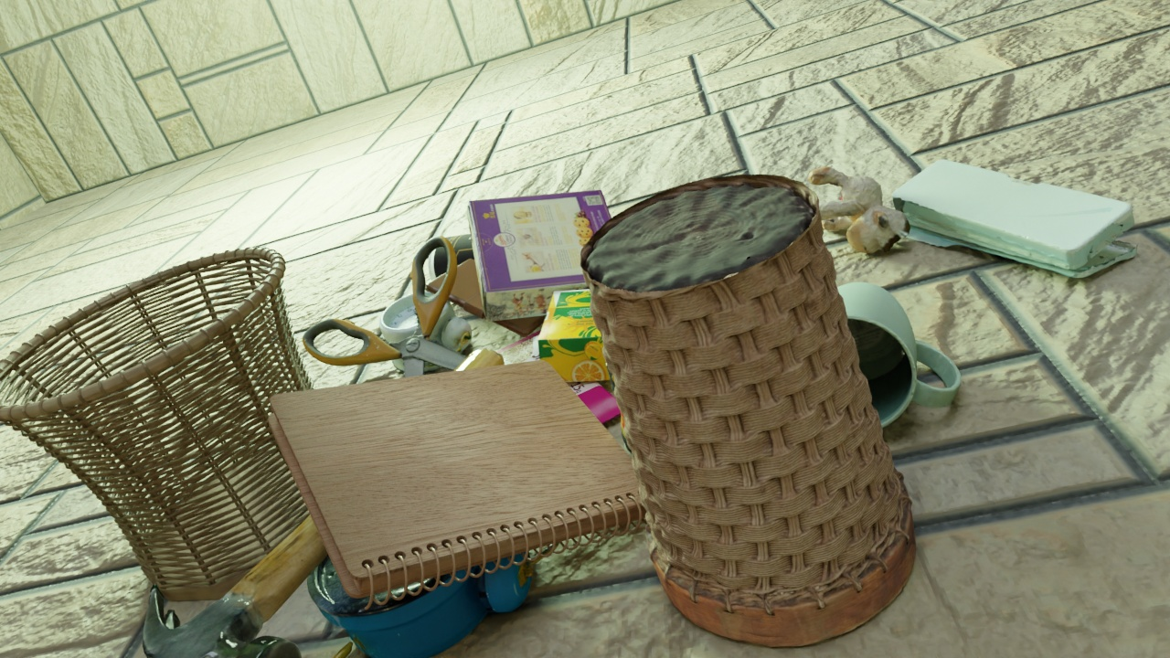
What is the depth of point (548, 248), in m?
0.831
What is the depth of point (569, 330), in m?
0.720
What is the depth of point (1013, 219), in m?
0.670
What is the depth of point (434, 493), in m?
0.529
